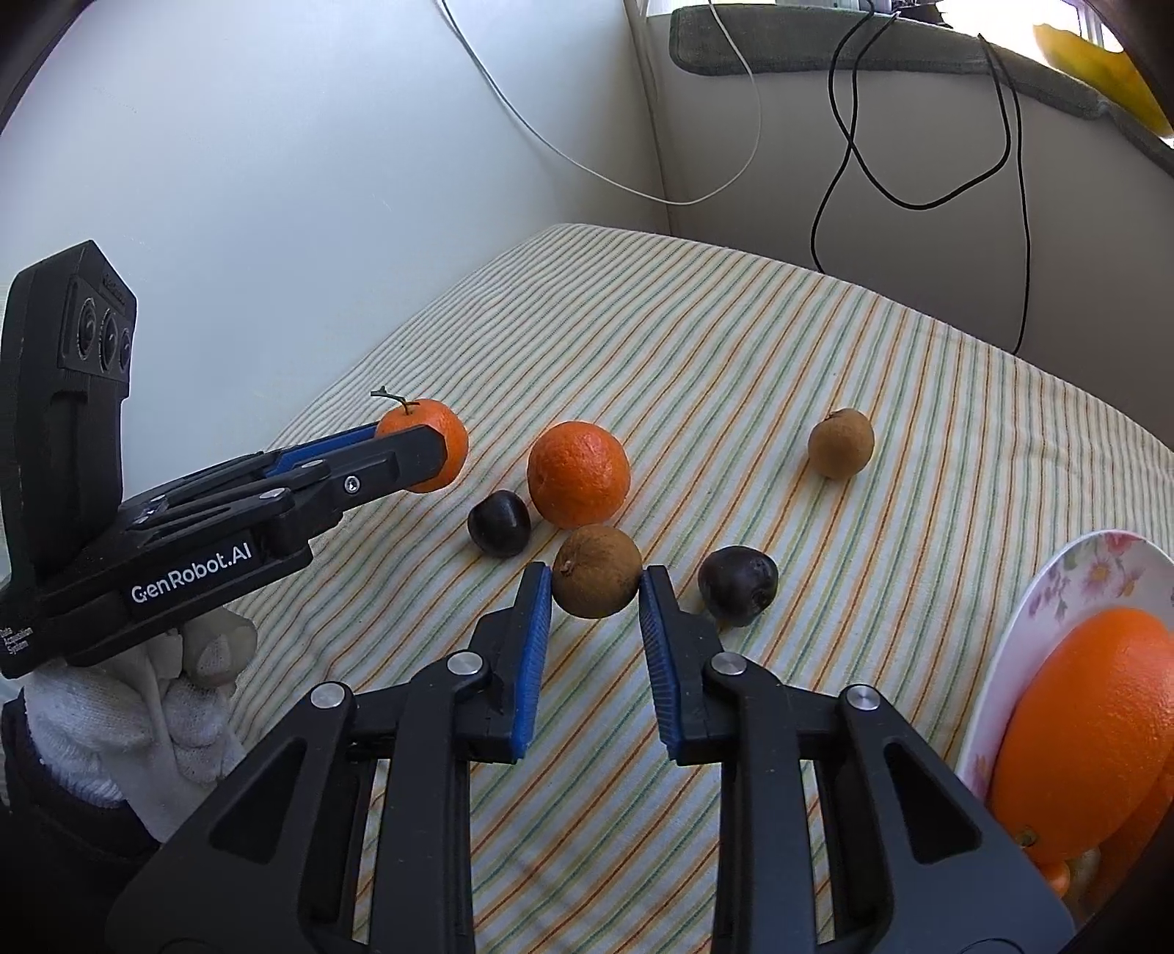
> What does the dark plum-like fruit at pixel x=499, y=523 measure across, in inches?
1.0 inches
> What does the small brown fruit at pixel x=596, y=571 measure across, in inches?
0.9 inches
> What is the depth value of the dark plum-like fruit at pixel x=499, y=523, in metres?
0.164 metres
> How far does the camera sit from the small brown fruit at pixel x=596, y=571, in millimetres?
110 millimetres
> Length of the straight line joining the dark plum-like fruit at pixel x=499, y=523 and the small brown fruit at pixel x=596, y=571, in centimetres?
6.5 centimetres
